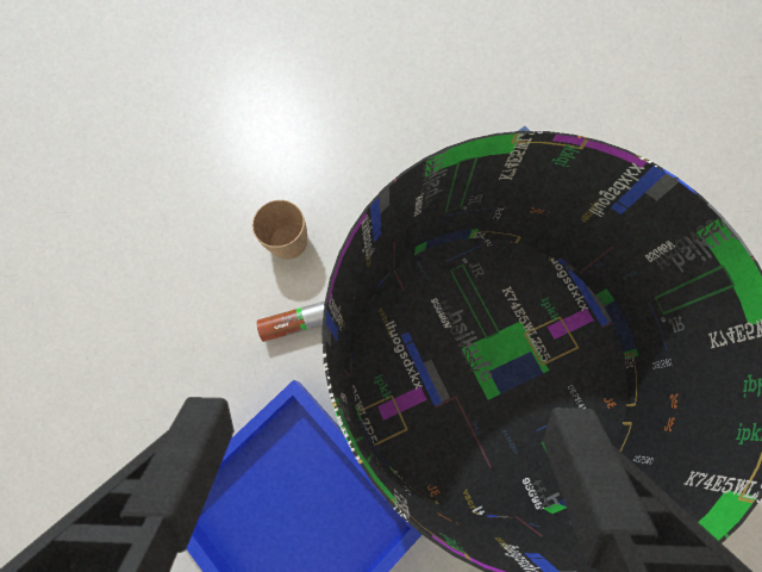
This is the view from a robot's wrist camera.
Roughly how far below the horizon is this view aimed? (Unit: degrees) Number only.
73

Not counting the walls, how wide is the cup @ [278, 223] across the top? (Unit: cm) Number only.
4.5

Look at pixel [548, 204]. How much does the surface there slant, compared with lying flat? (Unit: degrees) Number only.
90

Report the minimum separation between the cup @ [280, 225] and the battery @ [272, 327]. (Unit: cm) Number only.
5.1

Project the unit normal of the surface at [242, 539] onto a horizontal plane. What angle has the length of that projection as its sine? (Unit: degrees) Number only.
0

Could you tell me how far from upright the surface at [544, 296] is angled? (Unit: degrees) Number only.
90

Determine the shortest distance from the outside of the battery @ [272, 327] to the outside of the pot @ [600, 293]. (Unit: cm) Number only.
1.7

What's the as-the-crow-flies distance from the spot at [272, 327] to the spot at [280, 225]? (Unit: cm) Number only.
10.7

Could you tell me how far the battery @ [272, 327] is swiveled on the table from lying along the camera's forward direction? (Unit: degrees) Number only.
78

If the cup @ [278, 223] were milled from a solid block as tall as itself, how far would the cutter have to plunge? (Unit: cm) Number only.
4.1

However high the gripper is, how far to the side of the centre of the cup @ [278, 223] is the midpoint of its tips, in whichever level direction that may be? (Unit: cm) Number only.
19.7

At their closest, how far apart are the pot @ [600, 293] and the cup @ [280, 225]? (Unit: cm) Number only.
7.6

